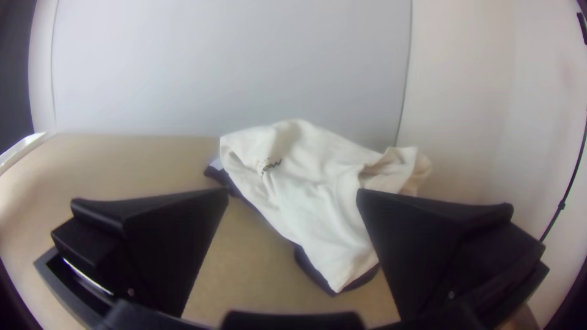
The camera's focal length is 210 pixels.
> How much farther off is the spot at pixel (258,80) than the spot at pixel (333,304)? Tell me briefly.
It's 20.6 in deeper.
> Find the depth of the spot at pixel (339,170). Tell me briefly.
I'd say 10.1 in.
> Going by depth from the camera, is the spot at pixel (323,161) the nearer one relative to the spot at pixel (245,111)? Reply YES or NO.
YES
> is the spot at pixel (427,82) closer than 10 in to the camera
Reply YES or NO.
NO
